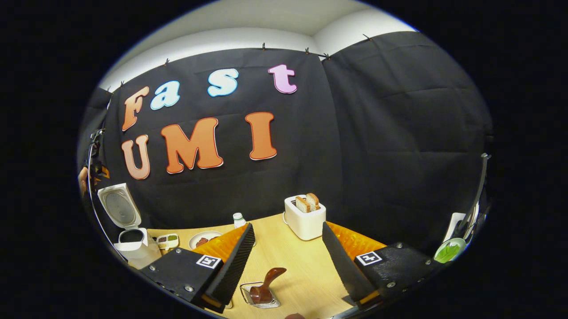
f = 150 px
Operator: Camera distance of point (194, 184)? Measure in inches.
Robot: Depth: 26.9 in.
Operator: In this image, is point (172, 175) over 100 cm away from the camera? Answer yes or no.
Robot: No
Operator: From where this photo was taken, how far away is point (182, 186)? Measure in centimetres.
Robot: I'd say 66.1 cm.
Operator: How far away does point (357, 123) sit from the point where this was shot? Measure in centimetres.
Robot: About 77.1 cm from the camera.
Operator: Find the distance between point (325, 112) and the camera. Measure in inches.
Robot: 34.9 in or so.
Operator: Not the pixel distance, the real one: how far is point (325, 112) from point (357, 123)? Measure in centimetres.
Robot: 23.6 cm
